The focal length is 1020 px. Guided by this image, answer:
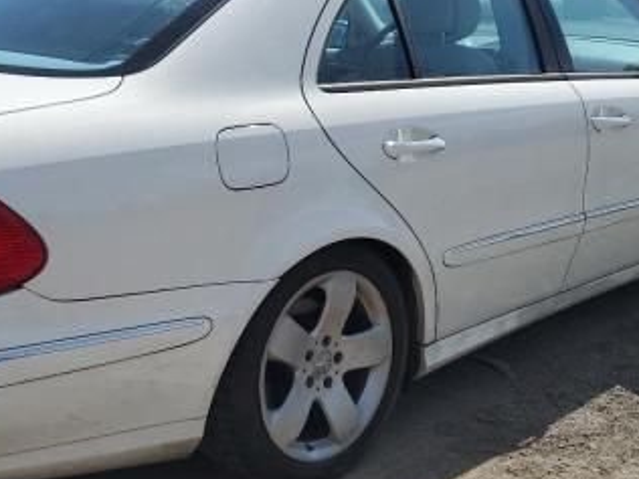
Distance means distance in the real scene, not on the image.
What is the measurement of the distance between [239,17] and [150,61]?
0.96ft

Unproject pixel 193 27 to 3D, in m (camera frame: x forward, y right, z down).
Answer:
(2.63, -0.33, -0.55)

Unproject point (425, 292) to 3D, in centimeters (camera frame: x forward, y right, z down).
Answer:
(310, 31, 16)

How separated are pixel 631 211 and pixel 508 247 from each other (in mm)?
807

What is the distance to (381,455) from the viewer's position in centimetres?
318

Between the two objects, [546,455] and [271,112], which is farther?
[546,455]

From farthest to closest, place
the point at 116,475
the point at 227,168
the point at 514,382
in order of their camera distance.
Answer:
the point at 514,382 > the point at 116,475 > the point at 227,168

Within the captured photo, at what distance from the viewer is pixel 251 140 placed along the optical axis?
2535 millimetres

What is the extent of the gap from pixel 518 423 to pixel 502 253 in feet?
1.87

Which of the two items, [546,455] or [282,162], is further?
[546,455]

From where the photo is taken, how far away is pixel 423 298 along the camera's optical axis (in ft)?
10.2

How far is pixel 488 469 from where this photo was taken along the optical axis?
3121 millimetres

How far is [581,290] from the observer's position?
3.87 meters

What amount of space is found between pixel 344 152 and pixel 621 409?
4.89 ft

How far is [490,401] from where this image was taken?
11.8 ft

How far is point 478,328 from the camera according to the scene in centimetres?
339

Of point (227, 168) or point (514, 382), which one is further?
point (514, 382)

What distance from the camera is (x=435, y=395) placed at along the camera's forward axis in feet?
11.9

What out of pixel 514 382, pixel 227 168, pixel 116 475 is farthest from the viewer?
pixel 514 382

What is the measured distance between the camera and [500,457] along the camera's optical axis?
320cm

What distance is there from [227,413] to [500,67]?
1528 millimetres

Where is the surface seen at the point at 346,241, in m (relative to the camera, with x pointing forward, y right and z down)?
(2.80, 0.07, 0.01)

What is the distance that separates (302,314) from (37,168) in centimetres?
93
